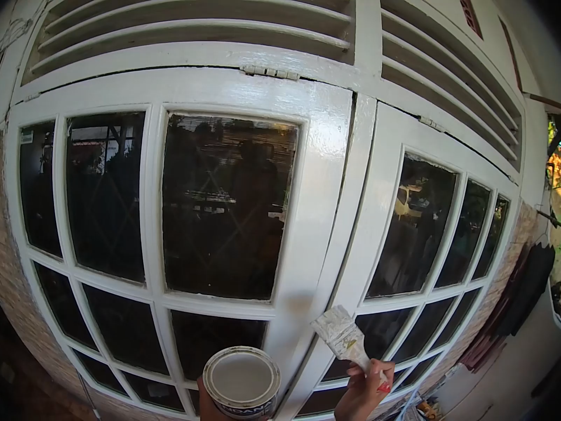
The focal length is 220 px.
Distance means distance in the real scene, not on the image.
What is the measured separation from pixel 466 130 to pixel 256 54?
0.520 m

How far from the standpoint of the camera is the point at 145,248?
32.1 cm

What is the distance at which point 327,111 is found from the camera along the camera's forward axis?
31.0 cm

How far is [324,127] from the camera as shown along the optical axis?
31.5 centimetres

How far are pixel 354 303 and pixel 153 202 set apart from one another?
1.450 ft

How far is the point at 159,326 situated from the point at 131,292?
100 mm

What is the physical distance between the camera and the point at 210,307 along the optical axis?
36.6cm

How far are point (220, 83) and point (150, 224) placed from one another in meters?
0.253

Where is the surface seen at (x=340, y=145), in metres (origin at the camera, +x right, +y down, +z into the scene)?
(0.097, -0.105, 0.328)

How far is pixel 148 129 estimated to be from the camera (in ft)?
0.897

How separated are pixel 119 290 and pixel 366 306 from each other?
53.9cm

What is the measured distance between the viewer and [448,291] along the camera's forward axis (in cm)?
49.7

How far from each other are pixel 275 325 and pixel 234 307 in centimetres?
9.8

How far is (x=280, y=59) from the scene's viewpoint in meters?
0.280

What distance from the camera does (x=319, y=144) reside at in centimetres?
32.1

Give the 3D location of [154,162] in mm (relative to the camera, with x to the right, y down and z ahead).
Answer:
(-195, -74, 288)

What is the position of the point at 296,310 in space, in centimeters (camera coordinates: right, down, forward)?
(3.3, 19.9, 39.9)

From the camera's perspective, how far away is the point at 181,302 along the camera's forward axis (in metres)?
0.355
